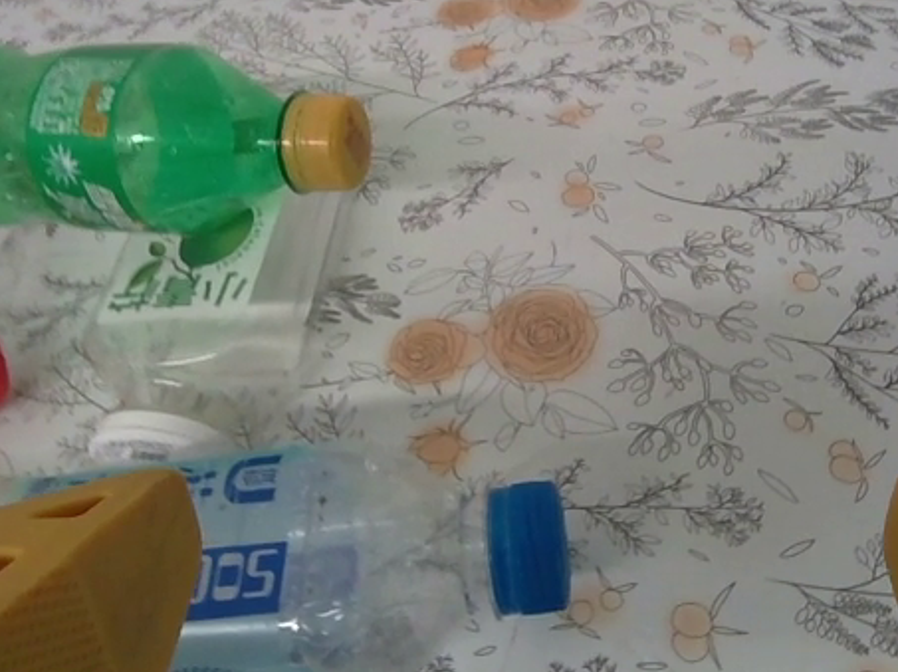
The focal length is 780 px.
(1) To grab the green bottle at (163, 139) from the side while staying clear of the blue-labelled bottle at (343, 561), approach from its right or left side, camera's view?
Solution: left
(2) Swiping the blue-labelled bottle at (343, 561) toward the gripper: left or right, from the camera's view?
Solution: right
